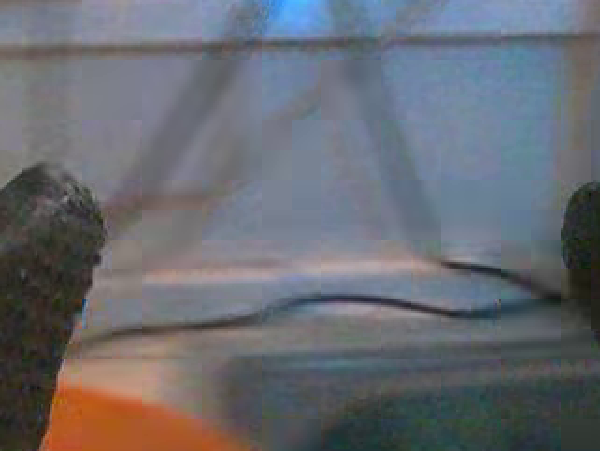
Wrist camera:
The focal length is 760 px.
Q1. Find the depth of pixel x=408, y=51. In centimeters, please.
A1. 50.6 cm

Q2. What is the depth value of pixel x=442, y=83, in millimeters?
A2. 514 mm

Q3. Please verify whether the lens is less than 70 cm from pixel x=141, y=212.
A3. yes

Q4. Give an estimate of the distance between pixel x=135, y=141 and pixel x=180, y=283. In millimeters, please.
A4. 106 mm

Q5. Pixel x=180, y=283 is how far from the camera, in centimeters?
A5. 53.5 cm

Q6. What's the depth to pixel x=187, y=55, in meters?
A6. 0.490 m

